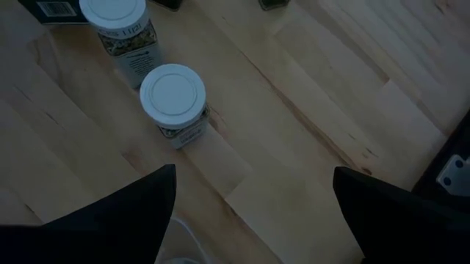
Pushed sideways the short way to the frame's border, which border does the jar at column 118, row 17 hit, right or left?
Left.
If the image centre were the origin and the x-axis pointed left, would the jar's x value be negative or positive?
Positive.
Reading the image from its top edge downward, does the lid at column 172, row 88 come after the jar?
Yes.
